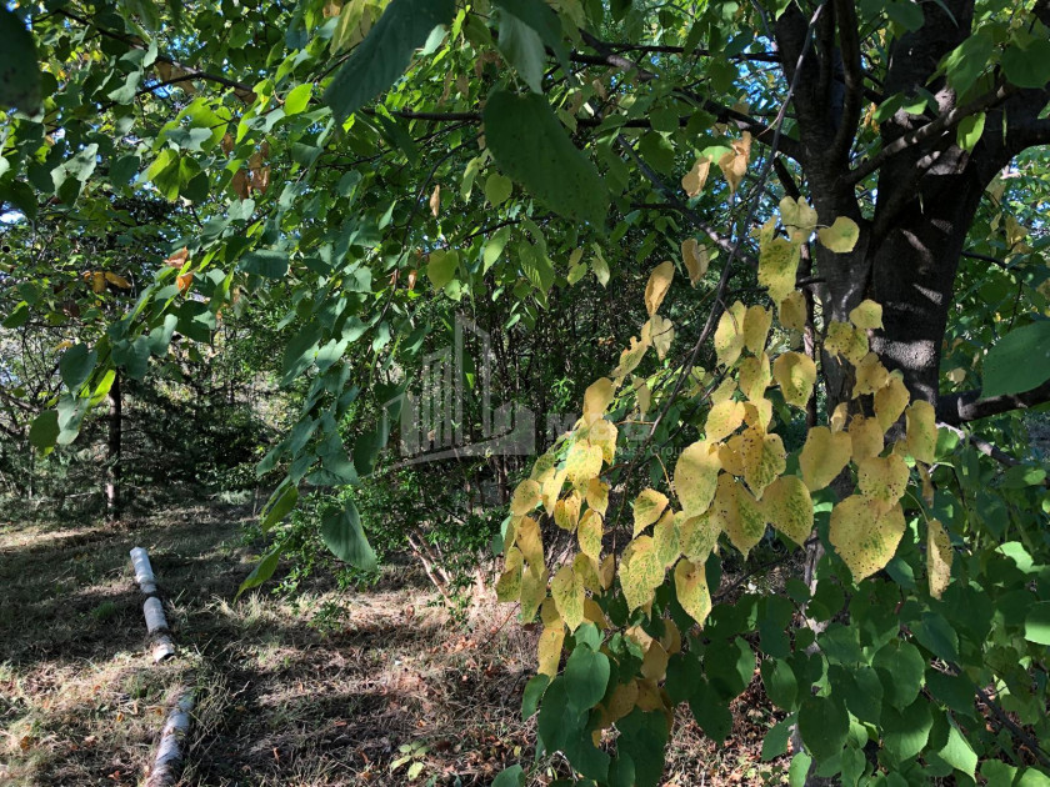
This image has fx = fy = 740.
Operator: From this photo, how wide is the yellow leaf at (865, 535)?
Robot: Best guess: 0.08 m.
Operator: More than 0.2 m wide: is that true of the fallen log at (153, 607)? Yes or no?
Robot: No
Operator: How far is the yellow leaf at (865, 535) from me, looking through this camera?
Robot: Approximately 0.80 m.
